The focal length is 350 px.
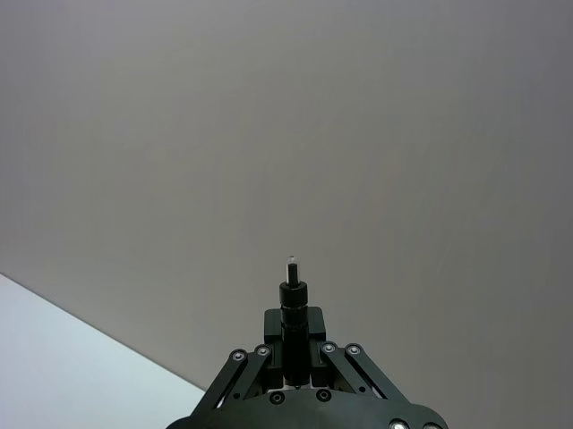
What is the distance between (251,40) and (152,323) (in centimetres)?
35.7

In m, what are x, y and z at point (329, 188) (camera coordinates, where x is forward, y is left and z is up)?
(0.302, -0.040, 0.023)

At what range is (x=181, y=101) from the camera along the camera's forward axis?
14.61 inches

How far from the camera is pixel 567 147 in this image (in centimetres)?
21.5

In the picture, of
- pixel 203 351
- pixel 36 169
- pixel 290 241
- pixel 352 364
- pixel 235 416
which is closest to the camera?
pixel 235 416

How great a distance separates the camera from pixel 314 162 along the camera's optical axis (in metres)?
0.30

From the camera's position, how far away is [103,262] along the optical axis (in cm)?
48.8

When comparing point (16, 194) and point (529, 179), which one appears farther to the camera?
point (16, 194)

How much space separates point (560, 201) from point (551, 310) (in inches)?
2.89

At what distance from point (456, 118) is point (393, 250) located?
0.11 m

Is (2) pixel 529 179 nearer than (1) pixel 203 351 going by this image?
Yes

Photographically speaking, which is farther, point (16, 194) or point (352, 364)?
point (16, 194)

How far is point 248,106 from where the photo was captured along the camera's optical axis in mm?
331

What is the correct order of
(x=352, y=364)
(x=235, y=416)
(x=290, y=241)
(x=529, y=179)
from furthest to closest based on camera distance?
(x=290, y=241) → (x=529, y=179) → (x=352, y=364) → (x=235, y=416)

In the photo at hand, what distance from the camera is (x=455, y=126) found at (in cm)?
24.5

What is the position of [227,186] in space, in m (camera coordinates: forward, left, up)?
(0.358, 0.056, 0.029)

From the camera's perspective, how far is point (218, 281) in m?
0.39

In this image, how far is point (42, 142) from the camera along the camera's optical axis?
512 mm

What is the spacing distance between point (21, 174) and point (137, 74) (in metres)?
0.32

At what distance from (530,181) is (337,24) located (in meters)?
0.18

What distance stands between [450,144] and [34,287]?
0.68m

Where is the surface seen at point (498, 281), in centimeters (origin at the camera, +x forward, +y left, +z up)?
(24.7, -15.1, -4.7)

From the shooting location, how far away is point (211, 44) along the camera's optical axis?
1.117 ft
